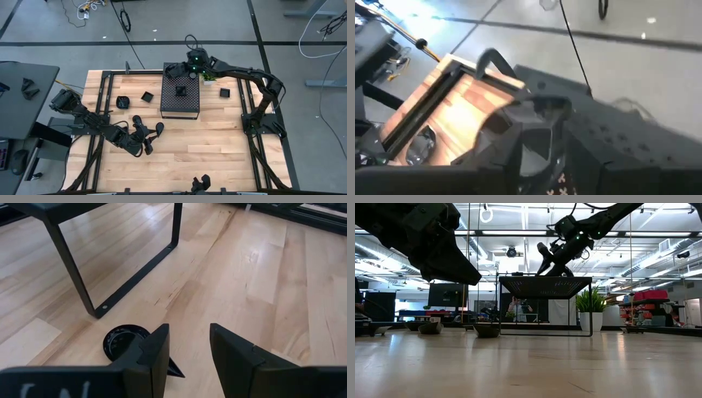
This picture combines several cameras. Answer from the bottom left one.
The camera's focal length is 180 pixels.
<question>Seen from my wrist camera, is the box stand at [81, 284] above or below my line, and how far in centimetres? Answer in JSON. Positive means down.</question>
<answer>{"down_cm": -1.3}</answer>
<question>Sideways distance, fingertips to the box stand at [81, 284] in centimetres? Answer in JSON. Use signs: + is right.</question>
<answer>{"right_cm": -10.3}</answer>
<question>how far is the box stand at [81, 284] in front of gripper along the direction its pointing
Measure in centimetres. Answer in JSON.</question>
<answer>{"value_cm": 7.2}</answer>
